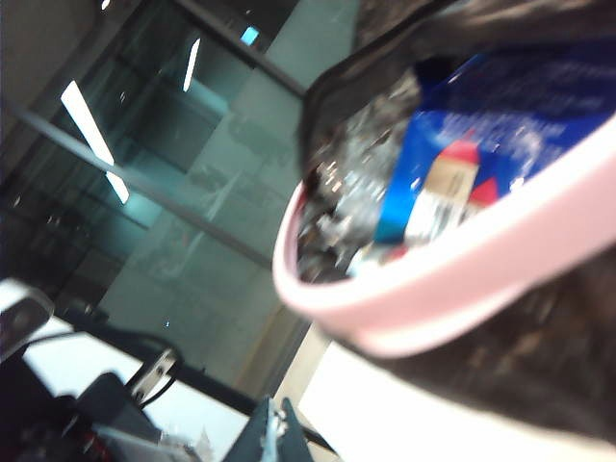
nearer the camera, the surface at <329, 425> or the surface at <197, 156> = The surface at <329, 425>.
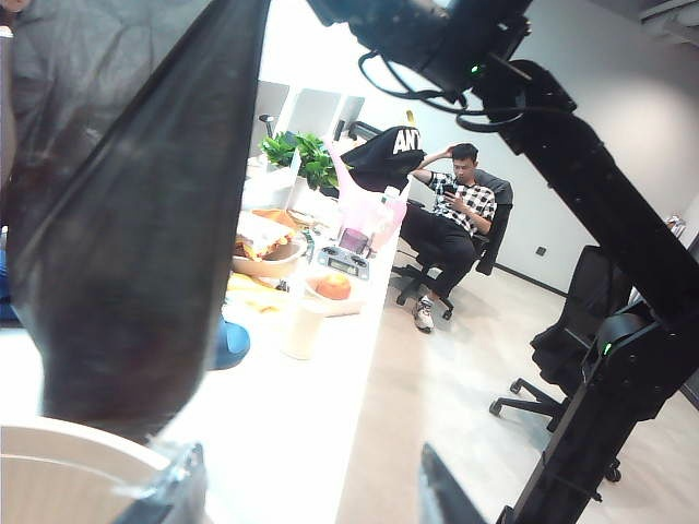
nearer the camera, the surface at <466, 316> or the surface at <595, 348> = The surface at <595, 348>.
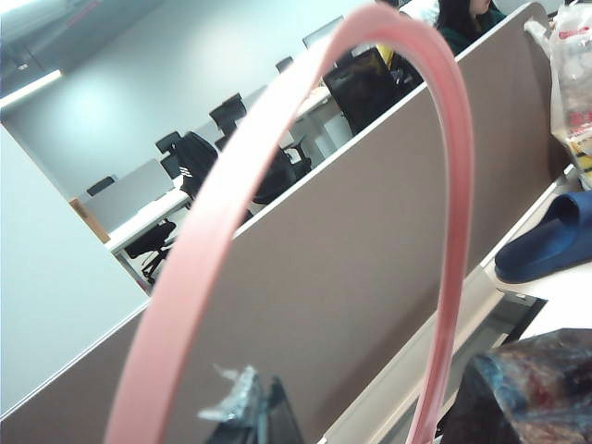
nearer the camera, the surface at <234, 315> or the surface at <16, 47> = The surface at <234, 315>.
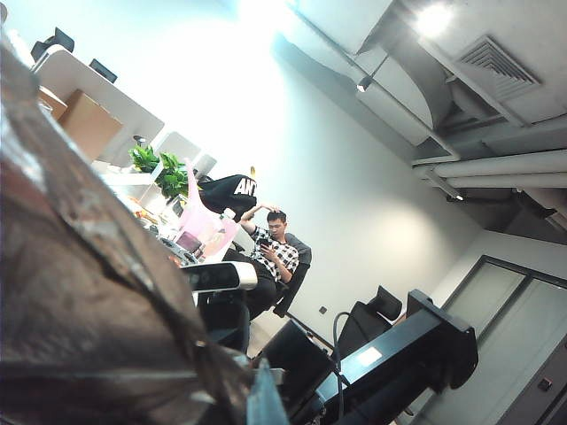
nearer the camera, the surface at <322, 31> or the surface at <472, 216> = The surface at <322, 31>.
